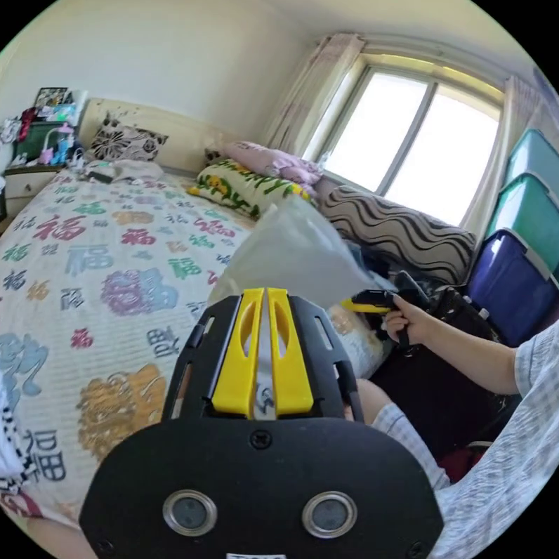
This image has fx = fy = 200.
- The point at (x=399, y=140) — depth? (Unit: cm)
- 131.7 centimeters
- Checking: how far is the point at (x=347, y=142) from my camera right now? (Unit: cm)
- 168.9 centimeters
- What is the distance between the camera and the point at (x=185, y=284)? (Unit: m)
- 0.532 meters
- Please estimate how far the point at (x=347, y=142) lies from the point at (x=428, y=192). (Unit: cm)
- 96.8 centimeters
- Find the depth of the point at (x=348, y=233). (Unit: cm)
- 128.5 centimeters
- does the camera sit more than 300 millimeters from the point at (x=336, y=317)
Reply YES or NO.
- YES
